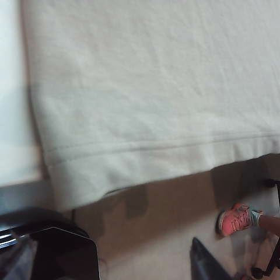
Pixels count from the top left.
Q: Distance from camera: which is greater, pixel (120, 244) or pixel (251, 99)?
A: pixel (120, 244)
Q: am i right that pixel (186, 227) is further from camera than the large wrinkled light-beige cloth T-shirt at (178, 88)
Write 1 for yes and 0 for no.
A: 1
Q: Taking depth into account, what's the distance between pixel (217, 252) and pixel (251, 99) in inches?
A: 55.1
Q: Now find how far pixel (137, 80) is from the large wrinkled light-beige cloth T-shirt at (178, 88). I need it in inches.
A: 1.4
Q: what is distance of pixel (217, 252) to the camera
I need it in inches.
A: 57.0
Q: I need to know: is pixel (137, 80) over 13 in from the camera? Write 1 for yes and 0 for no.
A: 0
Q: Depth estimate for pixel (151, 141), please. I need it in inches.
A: 6.1
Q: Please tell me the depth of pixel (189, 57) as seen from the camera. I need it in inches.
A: 7.5
